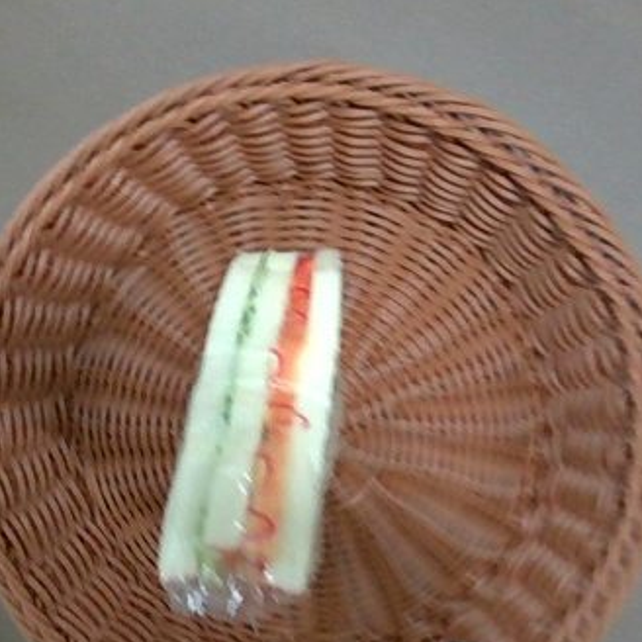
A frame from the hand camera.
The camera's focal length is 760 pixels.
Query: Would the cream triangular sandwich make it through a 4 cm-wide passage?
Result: No
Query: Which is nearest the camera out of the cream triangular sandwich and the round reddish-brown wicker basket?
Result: cream triangular sandwich
